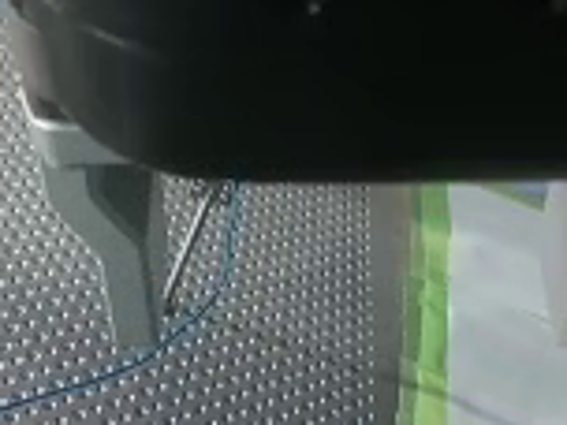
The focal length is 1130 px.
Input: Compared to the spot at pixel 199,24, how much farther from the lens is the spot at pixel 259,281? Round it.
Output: 84 centimetres
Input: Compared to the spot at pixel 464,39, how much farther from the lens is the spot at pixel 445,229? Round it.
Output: 103 centimetres
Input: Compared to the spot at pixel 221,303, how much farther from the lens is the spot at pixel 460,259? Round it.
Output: 20 centimetres
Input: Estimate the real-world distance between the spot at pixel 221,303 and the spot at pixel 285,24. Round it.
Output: 81 centimetres
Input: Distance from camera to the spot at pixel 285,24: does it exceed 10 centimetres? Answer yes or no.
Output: no
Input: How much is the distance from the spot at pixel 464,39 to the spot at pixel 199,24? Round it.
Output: 2 centimetres
